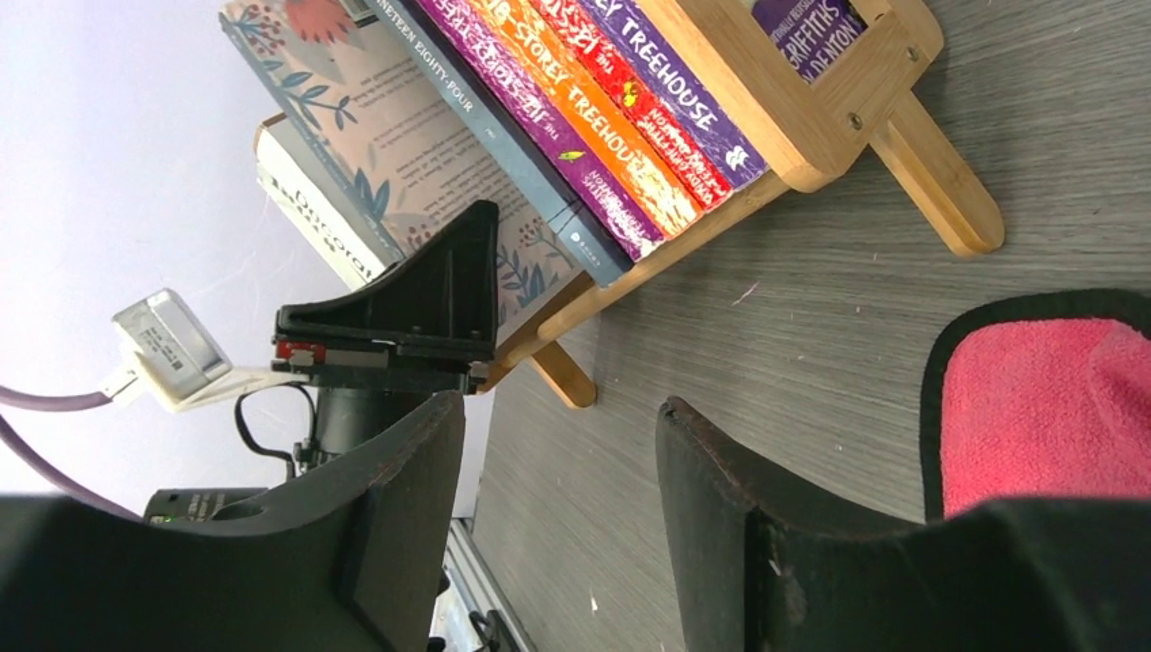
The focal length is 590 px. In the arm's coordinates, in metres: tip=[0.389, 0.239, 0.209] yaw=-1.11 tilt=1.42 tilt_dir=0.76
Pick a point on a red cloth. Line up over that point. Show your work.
Red cloth: at (1044, 435)
Where the gripper would land: (978, 455)
Error right in the picture ~ 0.024 m
Error up in the picture ~ 0.004 m
Picture right, in the arm's axes = (cos(yaw), sin(yaw)) = (cos(-1.11), sin(-1.11)) = (0.445, -0.896)
Picture up, in the arm's axes = (-sin(yaw), cos(yaw)) = (0.896, 0.445)
Move = error right * picture right + error up * picture up = 0.024 * (0.445, -0.896) + 0.004 * (0.896, 0.445) = (0.014, -0.020) m
New position = tip + move = (0.389, 0.239) + (0.014, -0.020) = (0.403, 0.219) m
Distance to move = sqrt(0.014**2 + (-0.020)**2) = 0.024 m
Already lined up (within 0.02 m)? 0.024 >= 0.02, so no
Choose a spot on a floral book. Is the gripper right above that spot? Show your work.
Floral book: at (409, 163)
Where the gripper would land: (978, 455)
Error right in the picture ~ -0.136 m
Error up in the picture ~ 0.157 m
Picture right, in the arm's axes = (cos(yaw), sin(yaw)) = (cos(-1.11), sin(-1.11)) = (0.445, -0.896)
Picture up, in the arm's axes = (-sin(yaw), cos(yaw)) = (0.896, 0.445)
Move = error right * picture right + error up * picture up = -0.136 * (0.445, -0.896) + 0.157 * (0.896, 0.445) = (0.080, 0.192) m
New position = tip + move = (0.389, 0.239) + (0.080, 0.192) = (0.469, 0.431) m
Distance to move = sqrt(0.080**2 + 0.192**2) = 0.208 m
Lined up (within 0.02 m)? 0.208 >= 0.02, so no
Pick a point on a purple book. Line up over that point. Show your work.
Purple book: at (665, 74)
Where the gripper would land: (978, 455)
Error right in the picture ~ 0.008 m (as if seen from straight overhead; perspective puts the point's pixel left of the landing spot)
Error up in the picture ~ 0.119 m
Picture right, in the arm's axes = (cos(yaw), sin(yaw)) = (cos(-1.11), sin(-1.11)) = (0.445, -0.896)
Picture up, in the arm's axes = (-sin(yaw), cos(yaw)) = (0.896, 0.445)
Move = error right * picture right + error up * picture up = 0.008 * (0.445, -0.896) + 0.119 * (0.896, 0.445) = (0.110, 0.046) m
New position = tip + move = (0.389, 0.239) + (0.110, 0.046) = (0.499, 0.285) m
Distance to move = sqrt(0.110**2 + 0.046**2) = 0.119 m
Already lined up (within 0.02 m)? 0.119 >= 0.02, so no
